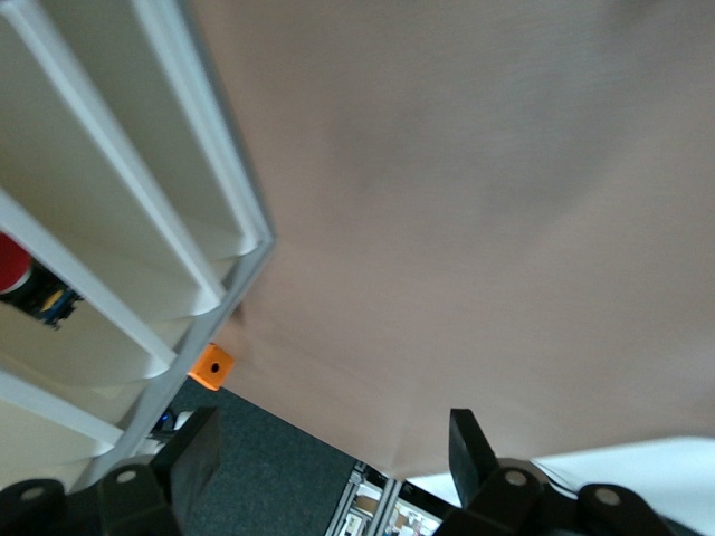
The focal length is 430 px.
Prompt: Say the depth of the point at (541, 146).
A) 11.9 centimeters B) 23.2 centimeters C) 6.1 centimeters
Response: B)

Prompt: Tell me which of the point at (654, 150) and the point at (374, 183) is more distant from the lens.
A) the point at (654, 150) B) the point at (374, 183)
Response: B)

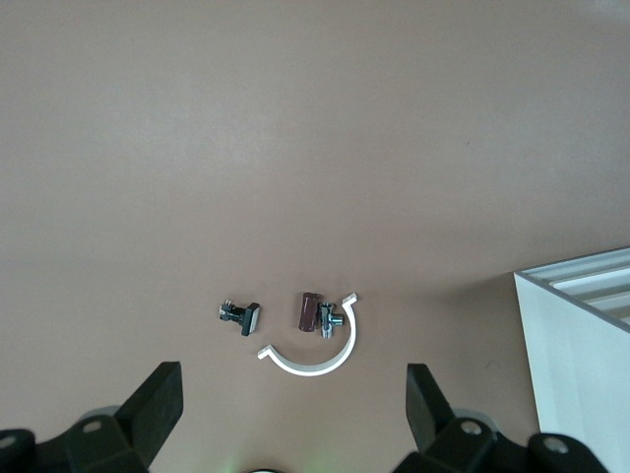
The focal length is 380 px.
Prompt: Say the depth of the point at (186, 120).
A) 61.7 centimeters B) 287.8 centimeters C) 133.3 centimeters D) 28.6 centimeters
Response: A)

